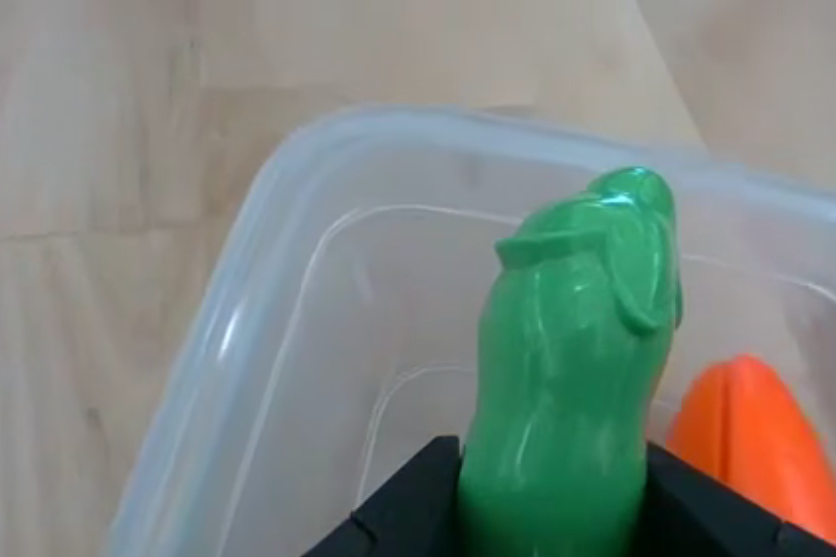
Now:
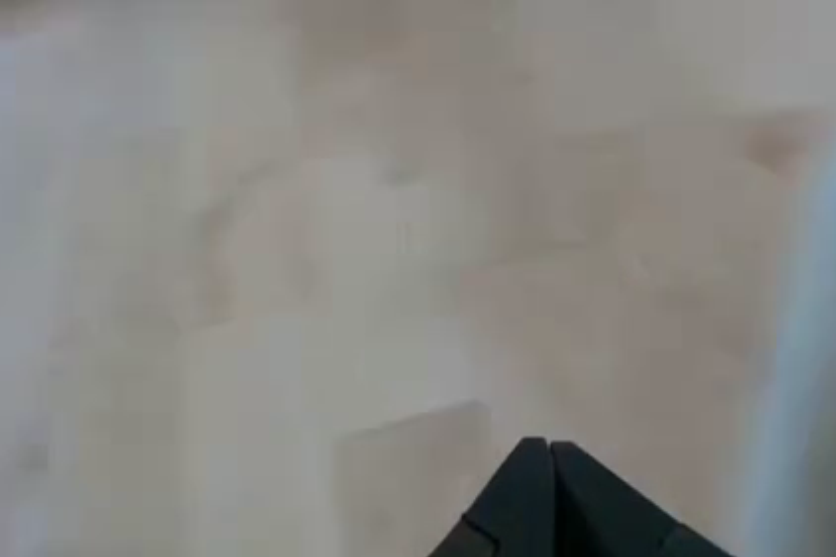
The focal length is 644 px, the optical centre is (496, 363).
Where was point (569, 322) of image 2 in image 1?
[138, 335]
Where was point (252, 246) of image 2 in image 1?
out of view
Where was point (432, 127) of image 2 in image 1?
[27, 43]
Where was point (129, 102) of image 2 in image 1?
out of view
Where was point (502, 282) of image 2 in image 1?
[56, 267]
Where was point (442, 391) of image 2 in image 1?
out of view
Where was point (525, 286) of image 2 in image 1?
[90, 277]
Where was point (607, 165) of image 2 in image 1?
[256, 137]
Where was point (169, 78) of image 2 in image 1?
out of view
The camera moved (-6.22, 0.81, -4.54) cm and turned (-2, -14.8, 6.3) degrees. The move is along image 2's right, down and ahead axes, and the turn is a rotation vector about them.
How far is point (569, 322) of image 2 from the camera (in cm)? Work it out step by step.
Same point in image 1: (138, 335)
Lens distortion: small
Corrected for the turn = (138, 335) rotated by (2, 14.8, -6.3) degrees = (330, 343)
Shift in x = 330 - 569 = -239 px
Pixels from centre = 330 - 496 = -166 px
Depth = (focal length * move right - pixels from centre * move ahead) / shift = (644 * (-6.22) - (-166) * (-4.54)) / (-239) = (-4005.68 - 753.64) / (-239) = -4759.32 / (-239) = 19.9 cm
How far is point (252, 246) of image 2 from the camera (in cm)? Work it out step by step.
Same point in image 1: out of view, so can't triangulate
Estimated depth: about 22.5 cm
